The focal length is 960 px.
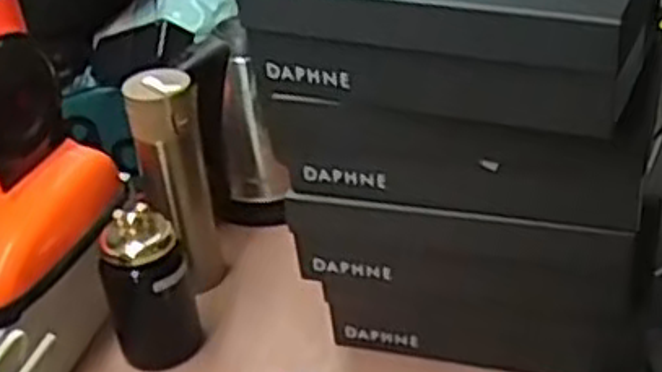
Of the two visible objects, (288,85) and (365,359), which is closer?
(288,85)

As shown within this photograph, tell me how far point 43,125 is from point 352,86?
1.101ft

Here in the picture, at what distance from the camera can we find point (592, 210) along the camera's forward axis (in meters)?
0.727

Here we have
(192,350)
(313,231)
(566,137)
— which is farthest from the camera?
(192,350)

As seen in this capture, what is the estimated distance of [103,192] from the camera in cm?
98.8

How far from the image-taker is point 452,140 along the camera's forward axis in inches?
28.66

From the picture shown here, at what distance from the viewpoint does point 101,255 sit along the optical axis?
2.935 feet

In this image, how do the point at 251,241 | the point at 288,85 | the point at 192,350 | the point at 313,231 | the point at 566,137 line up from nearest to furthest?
the point at 566,137, the point at 288,85, the point at 313,231, the point at 192,350, the point at 251,241

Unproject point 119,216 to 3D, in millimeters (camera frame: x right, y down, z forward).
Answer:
(-188, 27, 884)

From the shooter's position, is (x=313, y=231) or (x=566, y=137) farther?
(x=313, y=231)

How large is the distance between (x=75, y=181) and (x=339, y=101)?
331 millimetres

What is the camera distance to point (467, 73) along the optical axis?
2.237ft

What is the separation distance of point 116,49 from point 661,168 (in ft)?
2.179

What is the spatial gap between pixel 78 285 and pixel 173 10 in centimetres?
41.2

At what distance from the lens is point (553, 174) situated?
0.712 metres

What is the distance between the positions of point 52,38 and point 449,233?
61.1 centimetres

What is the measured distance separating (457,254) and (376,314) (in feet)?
0.416

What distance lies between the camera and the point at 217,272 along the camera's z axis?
1034 millimetres

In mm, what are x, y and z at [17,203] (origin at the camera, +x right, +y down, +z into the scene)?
(-282, 15, 903)

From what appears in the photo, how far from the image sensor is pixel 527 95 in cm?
66.8

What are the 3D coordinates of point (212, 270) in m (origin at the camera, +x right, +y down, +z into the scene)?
(-0.124, 0.089, 1.032)

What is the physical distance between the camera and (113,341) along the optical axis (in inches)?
36.74
